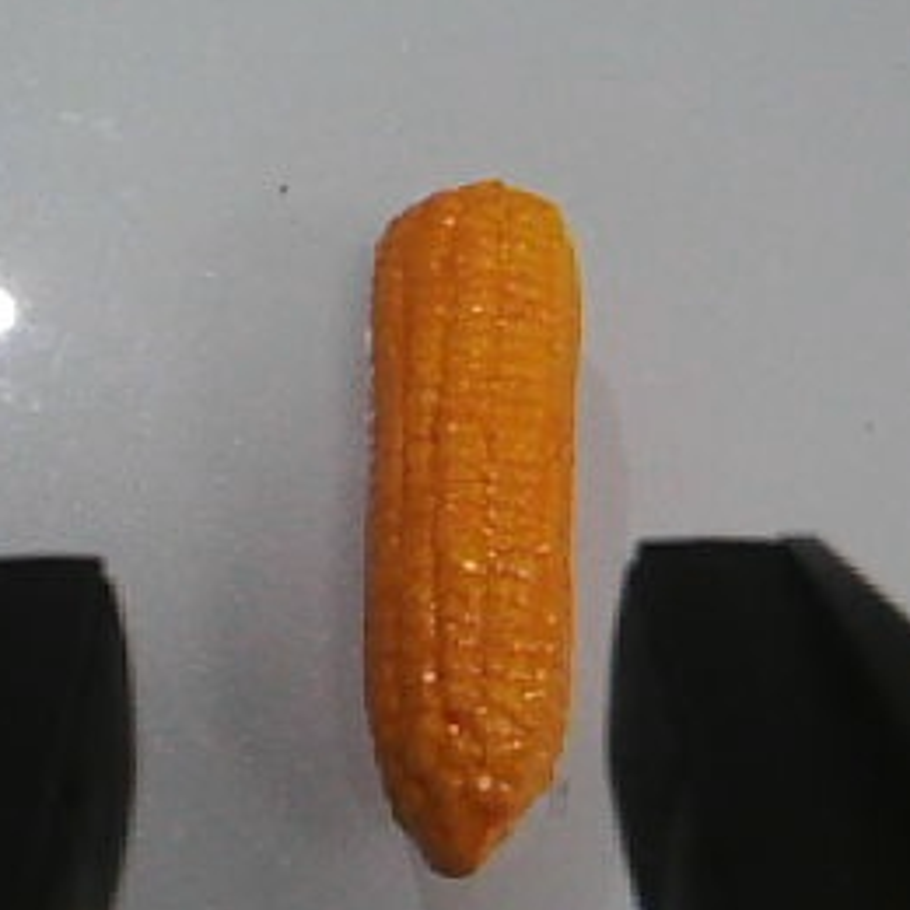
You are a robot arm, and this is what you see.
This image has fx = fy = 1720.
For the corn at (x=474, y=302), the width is 37 mm.
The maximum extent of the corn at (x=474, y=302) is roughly 135 mm.
